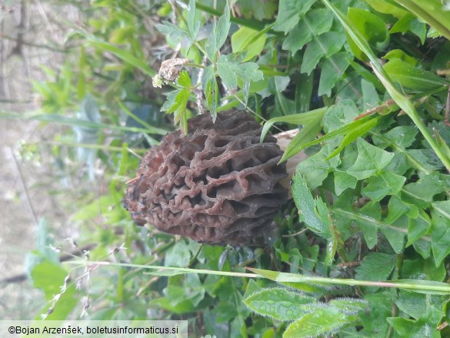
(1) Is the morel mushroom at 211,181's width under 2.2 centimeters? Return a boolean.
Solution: False
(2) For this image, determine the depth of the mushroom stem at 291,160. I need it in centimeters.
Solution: 23.7
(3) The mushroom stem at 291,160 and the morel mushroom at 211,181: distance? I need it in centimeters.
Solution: 3.4
